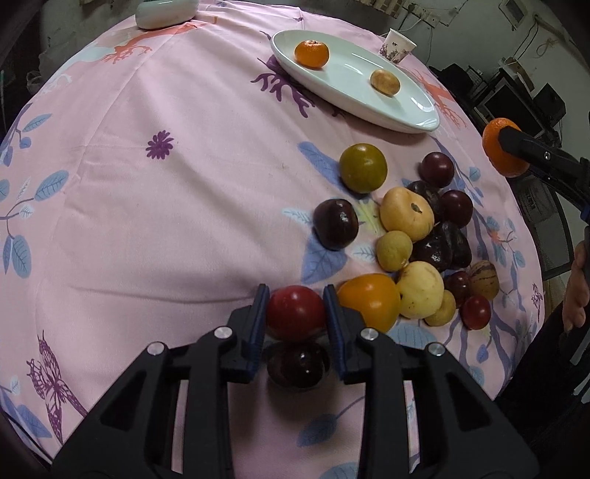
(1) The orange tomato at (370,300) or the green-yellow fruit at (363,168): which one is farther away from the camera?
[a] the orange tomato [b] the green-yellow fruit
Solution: b
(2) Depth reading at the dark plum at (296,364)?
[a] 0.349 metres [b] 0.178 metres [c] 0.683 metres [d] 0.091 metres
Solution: d
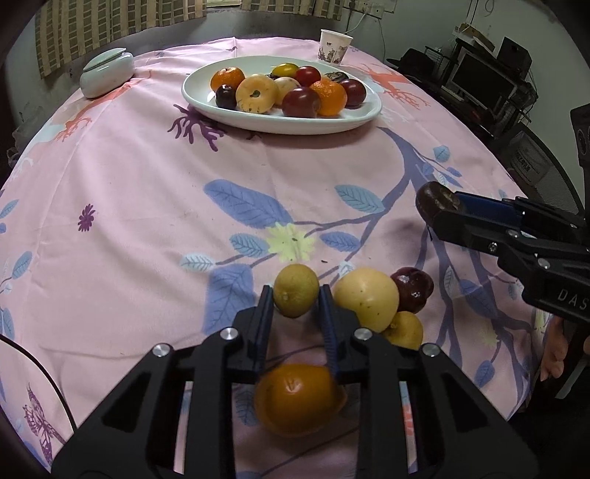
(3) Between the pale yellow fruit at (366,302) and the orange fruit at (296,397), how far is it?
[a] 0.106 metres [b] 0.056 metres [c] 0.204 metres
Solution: b
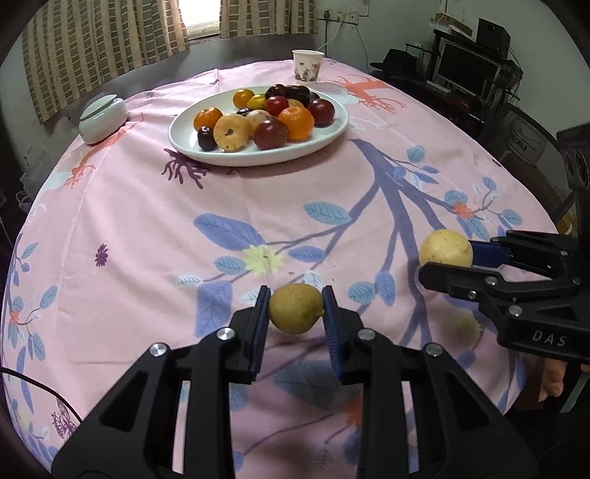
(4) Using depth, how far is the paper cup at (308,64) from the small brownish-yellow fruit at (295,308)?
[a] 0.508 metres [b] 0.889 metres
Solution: a
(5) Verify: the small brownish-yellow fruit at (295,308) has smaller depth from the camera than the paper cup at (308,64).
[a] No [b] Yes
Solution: b
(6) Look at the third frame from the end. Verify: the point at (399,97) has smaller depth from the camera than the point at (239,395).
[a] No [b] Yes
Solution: a
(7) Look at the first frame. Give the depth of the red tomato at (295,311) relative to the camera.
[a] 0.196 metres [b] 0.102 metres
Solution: b
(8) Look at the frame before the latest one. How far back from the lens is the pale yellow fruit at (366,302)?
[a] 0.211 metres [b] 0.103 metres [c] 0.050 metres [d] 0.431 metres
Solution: b
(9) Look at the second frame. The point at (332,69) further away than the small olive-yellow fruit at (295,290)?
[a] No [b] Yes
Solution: b
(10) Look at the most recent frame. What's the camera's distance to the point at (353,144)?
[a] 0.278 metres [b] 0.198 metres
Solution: a
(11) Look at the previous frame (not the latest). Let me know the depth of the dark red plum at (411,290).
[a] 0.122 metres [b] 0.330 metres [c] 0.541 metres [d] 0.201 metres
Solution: a
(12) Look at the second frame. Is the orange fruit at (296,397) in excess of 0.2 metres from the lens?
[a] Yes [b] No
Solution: b
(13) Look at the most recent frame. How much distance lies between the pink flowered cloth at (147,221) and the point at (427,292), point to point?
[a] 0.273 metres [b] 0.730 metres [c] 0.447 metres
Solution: a
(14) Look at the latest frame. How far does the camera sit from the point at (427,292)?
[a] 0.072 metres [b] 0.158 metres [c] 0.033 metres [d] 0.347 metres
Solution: b
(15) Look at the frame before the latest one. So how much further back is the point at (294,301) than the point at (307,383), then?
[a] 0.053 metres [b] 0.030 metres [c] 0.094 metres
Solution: b
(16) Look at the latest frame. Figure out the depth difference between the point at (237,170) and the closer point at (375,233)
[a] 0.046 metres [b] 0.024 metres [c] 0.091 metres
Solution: a
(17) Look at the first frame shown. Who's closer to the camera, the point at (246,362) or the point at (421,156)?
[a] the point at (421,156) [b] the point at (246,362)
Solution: b
